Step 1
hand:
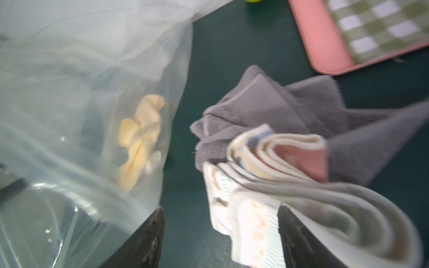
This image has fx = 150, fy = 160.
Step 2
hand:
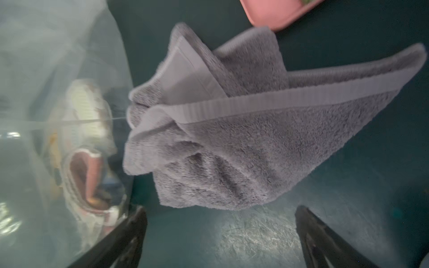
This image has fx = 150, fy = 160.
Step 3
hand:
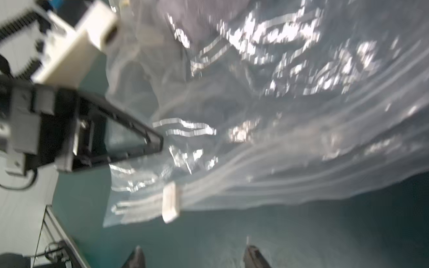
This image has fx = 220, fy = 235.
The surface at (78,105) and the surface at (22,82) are 0.039 m apart.
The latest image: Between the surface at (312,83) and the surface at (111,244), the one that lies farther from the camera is the surface at (111,244).
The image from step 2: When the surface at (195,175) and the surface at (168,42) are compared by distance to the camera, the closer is the surface at (195,175).
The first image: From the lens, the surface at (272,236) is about 0.166 m away.
